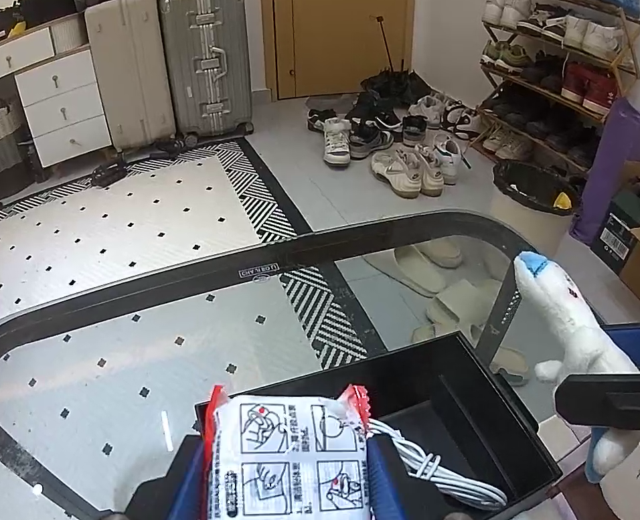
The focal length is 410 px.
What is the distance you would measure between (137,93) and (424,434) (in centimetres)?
173.4

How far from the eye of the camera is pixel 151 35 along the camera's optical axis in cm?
140.3

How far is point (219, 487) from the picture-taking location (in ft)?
0.292

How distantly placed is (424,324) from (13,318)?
2.736 ft

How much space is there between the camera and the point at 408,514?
0.246 ft

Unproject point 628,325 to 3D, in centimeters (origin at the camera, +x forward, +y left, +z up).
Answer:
(14.0, -13.4, -2.0)

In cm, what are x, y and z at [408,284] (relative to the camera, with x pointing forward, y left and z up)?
(104.0, -22.6, -5.8)

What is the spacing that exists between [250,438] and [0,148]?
6.606ft

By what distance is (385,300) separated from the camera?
1.000 m

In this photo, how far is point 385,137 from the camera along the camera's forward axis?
1.691m

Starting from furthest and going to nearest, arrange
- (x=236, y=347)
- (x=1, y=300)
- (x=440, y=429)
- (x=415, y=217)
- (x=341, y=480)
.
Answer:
(x=1, y=300) > (x=236, y=347) > (x=415, y=217) > (x=440, y=429) > (x=341, y=480)

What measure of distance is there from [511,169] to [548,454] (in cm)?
101.0

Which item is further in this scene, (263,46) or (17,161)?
(263,46)

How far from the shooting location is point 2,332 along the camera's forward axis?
0.343 meters

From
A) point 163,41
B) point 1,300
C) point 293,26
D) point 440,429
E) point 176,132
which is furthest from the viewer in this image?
point 293,26

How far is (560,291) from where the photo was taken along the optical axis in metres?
0.148

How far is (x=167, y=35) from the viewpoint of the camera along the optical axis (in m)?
1.432

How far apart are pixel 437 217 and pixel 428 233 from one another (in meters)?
0.025

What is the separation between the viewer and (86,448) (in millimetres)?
654

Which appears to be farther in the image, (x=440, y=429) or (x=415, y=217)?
(x=415, y=217)

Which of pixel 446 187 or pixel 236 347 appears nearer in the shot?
pixel 236 347

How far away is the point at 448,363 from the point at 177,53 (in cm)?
168.1

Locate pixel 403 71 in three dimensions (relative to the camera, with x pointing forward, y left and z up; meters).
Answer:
(2.293, -0.512, 1.162)
